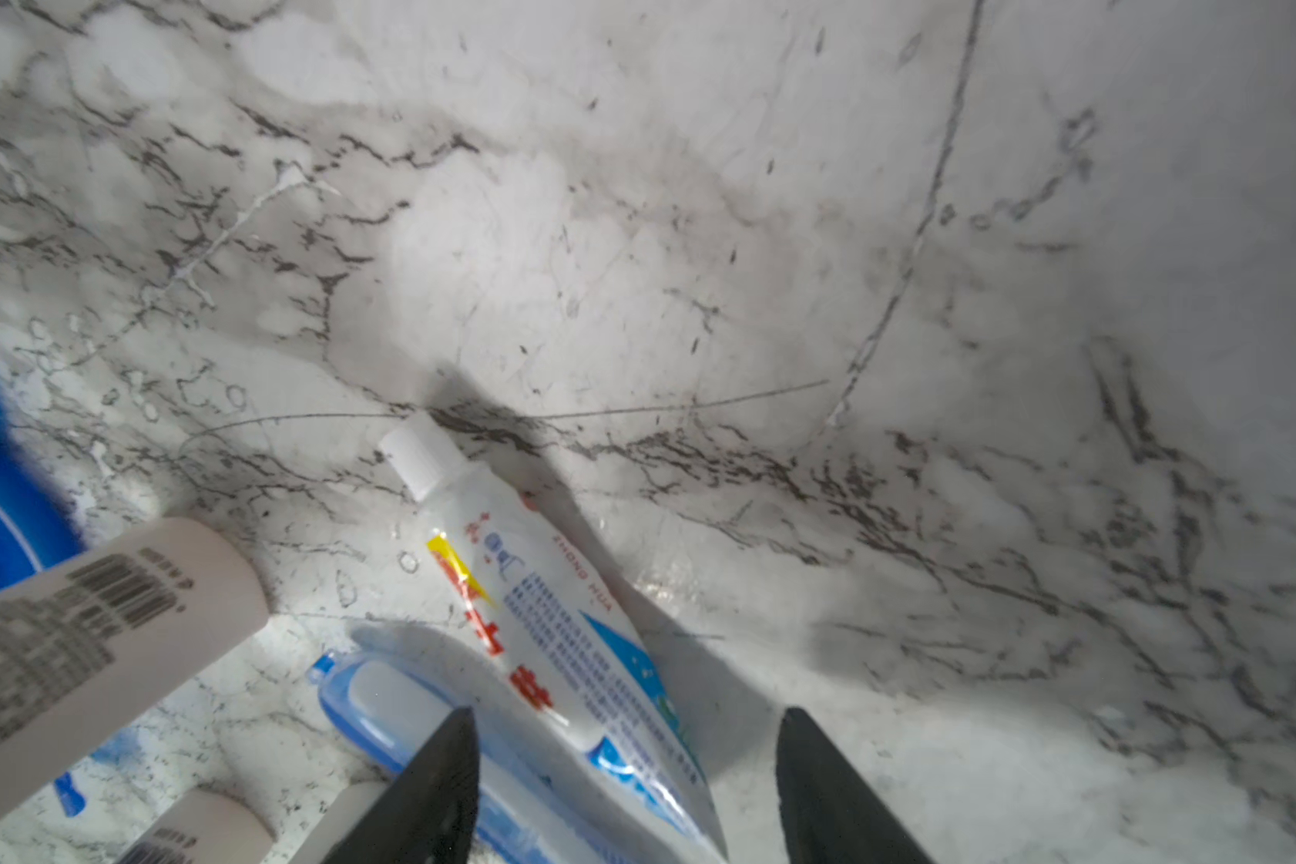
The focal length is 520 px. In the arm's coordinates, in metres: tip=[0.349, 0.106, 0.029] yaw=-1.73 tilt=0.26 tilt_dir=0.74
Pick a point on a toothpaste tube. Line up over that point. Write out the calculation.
Toothpaste tube: pixel (543, 633)
Where the gripper would land: (640, 720)
Offset right in the picture: about -0.019 m
Offset up in the picture: about 0.015 m
Picture right, in the arm's axes = (cos(yaw), sin(yaw)) = (cos(-1.73), sin(-1.73)) = (-0.159, -0.987)
Picture up, in the arm's axes = (-sin(yaw), cos(yaw)) = (0.987, -0.159)
Move = offset right * picture right + offset up * picture up = -0.019 * (-0.159, -0.987) + 0.015 * (0.987, -0.159) = (0.018, 0.016) m
New position = tip + move = (0.349, 0.106) + (0.018, 0.016) = (0.367, 0.122) m
Length of the move = sqrt(0.018^2 + 0.016^2) = 0.024 m
Already lined up (within 0.02 m)? 0.024 >= 0.02, so no
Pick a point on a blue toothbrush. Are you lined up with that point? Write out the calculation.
Blue toothbrush: pixel (389, 703)
Where the gripper would land: (640, 720)
Offset right in the picture: about -0.063 m
Offset up in the picture: about -0.016 m, ignoring height (the point only appears above the landing spot because of the viewpoint)
Picture right, in the arm's axes = (cos(yaw), sin(yaw)) = (cos(-1.73), sin(-1.73)) = (-0.159, -0.987)
Picture up, in the arm's axes = (-sin(yaw), cos(yaw)) = (0.987, -0.159)
Move = offset right * picture right + offset up * picture up = -0.063 * (-0.159, -0.987) + (-0.016) * (0.987, -0.159) = (-0.006, 0.065) m
New position = tip + move = (0.349, 0.106) + (-0.006, 0.065) = (0.343, 0.171) m
Length of the move = sqrt((-0.006)^2 + 0.065^2) = 0.065 m
Lined up (within 0.02 m)? 0.065 >= 0.02, so no
